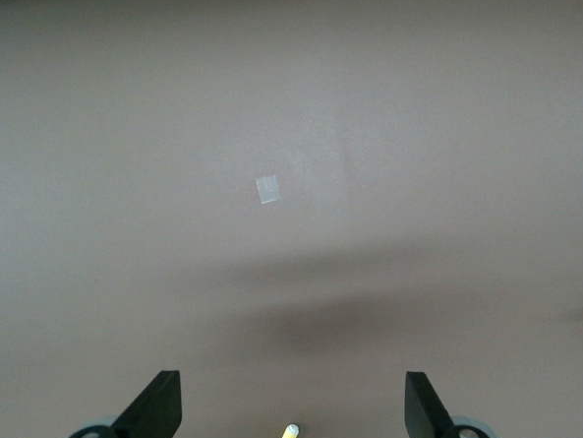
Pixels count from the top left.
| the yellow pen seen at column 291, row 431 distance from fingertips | 357 millimetres. |
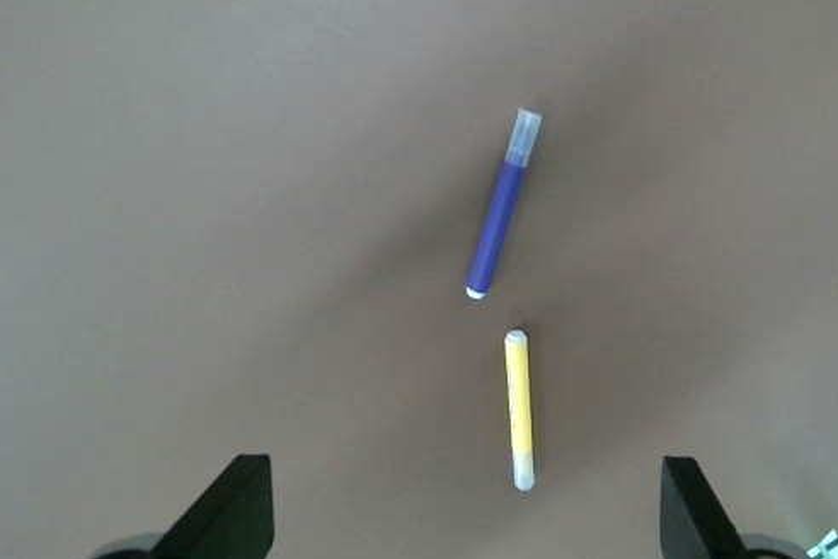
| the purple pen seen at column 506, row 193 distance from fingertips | 285 millimetres. |
